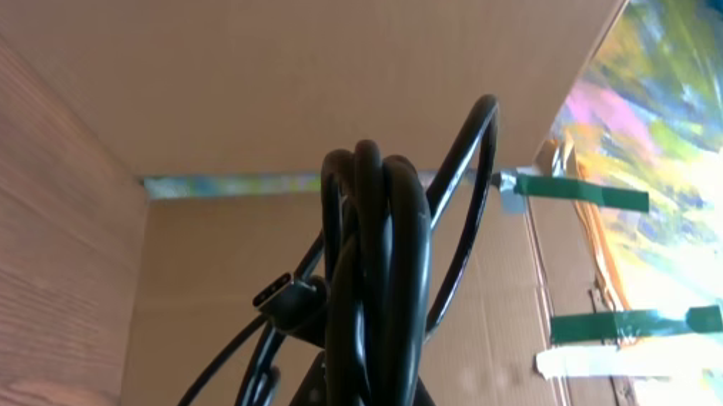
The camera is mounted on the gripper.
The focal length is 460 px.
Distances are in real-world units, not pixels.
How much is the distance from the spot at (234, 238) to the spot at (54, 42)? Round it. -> 43cm
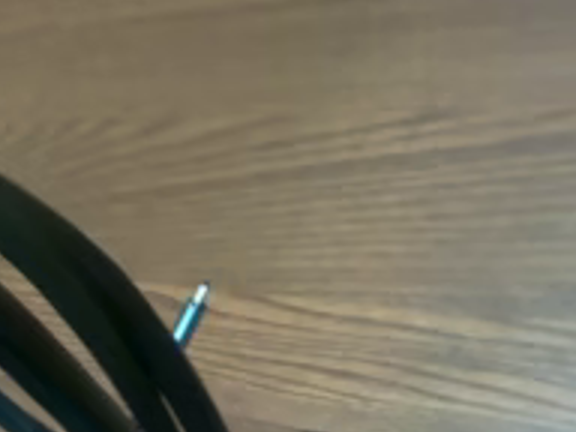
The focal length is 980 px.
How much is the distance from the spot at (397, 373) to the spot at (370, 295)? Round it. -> 5cm
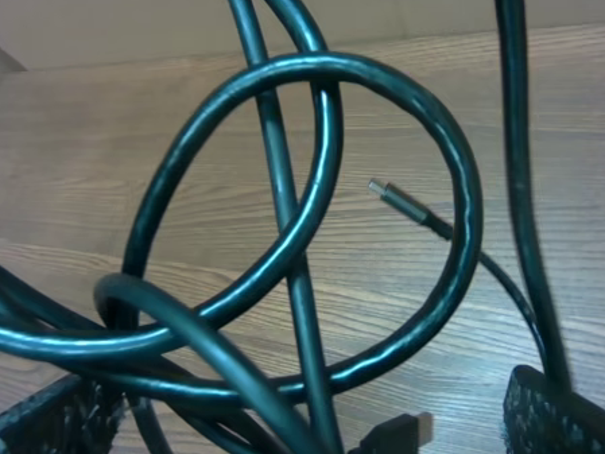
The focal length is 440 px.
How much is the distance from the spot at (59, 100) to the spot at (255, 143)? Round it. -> 48cm
